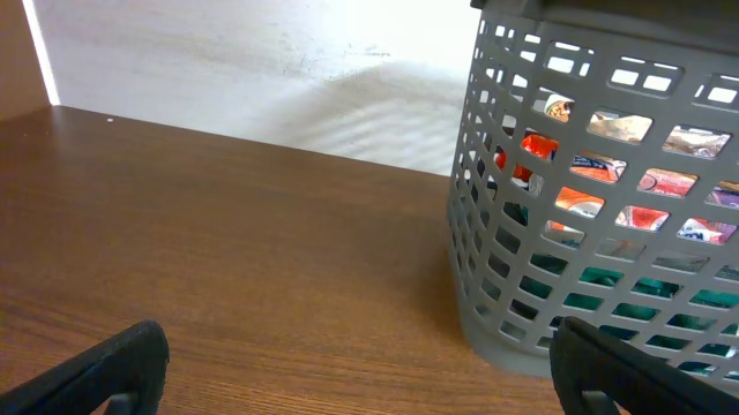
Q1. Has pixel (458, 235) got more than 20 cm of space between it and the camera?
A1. yes

